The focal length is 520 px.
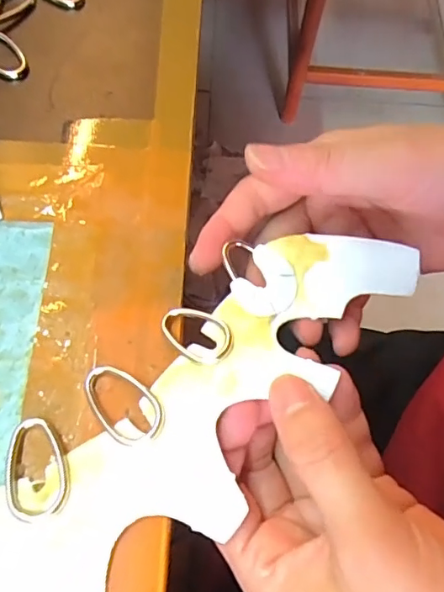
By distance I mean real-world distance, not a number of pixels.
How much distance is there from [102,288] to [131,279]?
0.012 m

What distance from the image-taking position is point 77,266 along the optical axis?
21.3 centimetres

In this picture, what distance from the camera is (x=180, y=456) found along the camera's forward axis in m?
0.180

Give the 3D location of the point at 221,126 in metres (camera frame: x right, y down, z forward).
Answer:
(-0.001, -0.376, 1.150)

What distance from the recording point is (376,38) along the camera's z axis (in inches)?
52.27

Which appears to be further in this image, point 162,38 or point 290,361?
point 162,38

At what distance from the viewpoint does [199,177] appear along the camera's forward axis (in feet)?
2.725

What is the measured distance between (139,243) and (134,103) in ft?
0.251

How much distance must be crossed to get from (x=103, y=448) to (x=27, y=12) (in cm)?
22.5

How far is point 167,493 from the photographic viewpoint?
0.177 metres

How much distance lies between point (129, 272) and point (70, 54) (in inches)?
4.87

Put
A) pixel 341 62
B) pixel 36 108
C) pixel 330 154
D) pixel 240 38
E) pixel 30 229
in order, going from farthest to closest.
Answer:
pixel 341 62 > pixel 240 38 > pixel 36 108 > pixel 30 229 > pixel 330 154

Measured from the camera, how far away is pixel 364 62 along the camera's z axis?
138.6 centimetres

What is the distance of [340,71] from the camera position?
1.030 metres

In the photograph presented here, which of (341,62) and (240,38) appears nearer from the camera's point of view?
(240,38)

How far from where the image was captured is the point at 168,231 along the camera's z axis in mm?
219

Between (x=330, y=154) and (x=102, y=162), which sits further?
(x=102, y=162)

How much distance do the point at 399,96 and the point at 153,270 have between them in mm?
1167

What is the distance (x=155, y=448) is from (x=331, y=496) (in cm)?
6.0

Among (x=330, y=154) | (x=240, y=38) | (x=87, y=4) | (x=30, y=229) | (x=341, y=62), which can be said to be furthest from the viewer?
(x=341, y=62)

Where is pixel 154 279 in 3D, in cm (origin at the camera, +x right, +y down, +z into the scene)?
(-2.7, -0.7, 21.2)

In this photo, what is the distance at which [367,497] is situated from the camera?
15.6 cm

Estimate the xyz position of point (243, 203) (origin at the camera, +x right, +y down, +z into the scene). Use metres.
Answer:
(0.009, -0.039, 0.219)
